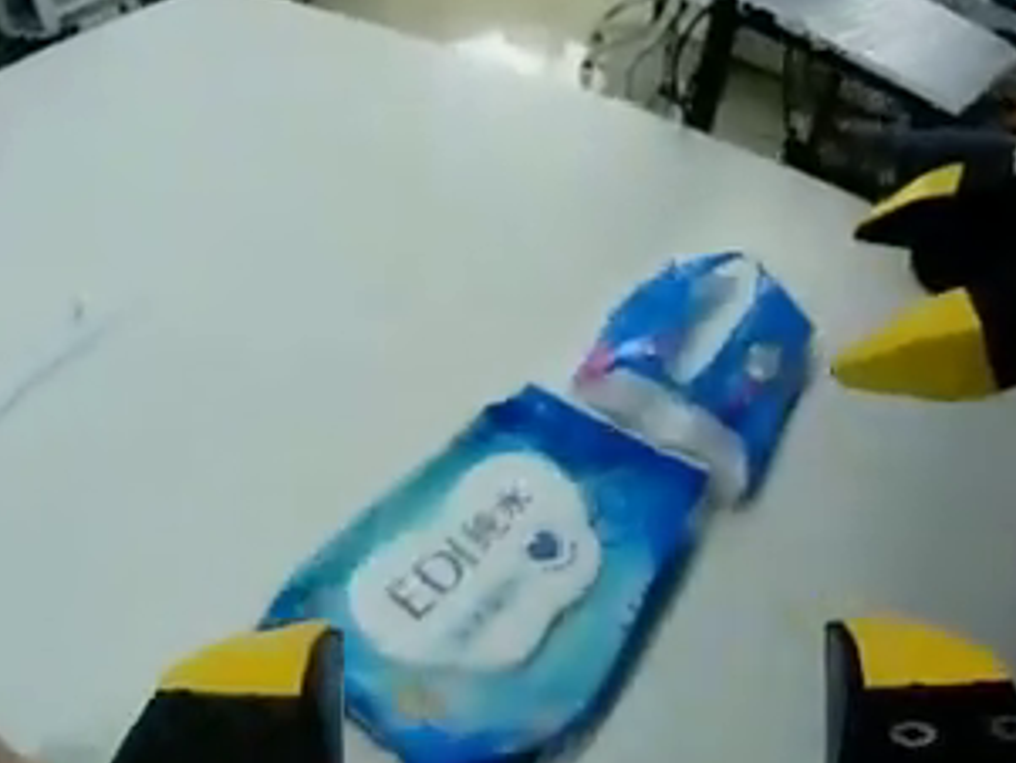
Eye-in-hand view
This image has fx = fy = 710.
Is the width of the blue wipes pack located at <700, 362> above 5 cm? yes
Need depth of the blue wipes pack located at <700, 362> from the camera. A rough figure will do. 34 cm or so.
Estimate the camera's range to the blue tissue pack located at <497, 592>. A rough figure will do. 26 cm from the camera.
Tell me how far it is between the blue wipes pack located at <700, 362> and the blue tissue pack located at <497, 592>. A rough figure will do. About 15 cm apart.
